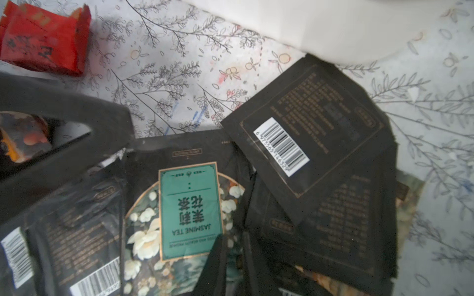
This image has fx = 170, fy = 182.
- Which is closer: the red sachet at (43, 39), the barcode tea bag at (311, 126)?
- Looks like the barcode tea bag.
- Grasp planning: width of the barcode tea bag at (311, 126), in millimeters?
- Maybe 84 millimeters.
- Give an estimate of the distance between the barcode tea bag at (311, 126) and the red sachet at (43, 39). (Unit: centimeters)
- I get 22.8 centimeters.
